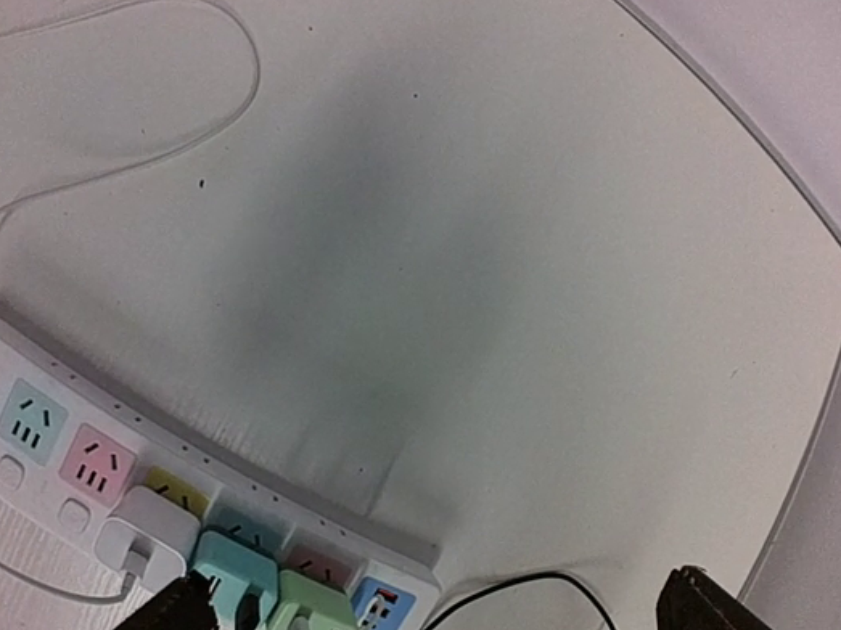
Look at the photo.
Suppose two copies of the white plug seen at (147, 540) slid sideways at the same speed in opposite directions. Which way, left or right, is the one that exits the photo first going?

Left.

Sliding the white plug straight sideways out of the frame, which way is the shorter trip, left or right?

Left.

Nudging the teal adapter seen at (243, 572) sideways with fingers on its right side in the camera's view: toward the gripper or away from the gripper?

Away from the gripper.

